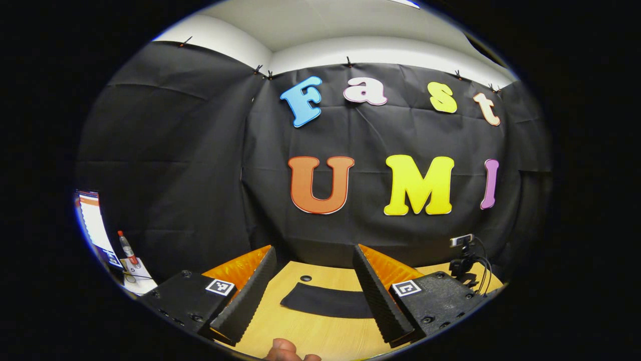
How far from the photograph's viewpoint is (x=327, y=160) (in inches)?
24.88

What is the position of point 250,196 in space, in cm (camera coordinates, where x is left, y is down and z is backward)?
(32.6, 7.3, -70.6)

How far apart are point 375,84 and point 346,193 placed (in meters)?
0.578

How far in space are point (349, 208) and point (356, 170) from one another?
0.169 m

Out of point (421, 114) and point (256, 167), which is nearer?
point (421, 114)

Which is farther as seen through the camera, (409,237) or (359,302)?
(409,237)

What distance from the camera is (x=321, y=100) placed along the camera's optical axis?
0.644 metres

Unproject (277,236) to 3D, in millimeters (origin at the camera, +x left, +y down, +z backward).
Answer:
(197, 289, -696)

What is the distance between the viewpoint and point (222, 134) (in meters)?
0.596

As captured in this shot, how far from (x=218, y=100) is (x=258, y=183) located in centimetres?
49.3

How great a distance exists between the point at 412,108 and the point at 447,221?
0.560 metres

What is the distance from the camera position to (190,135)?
18.38 inches

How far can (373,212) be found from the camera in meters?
0.574

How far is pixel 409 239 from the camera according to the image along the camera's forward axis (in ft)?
1.757

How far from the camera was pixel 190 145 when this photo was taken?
475 mm

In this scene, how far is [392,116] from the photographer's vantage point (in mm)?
559

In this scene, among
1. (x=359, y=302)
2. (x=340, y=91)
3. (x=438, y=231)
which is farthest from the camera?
(x=340, y=91)
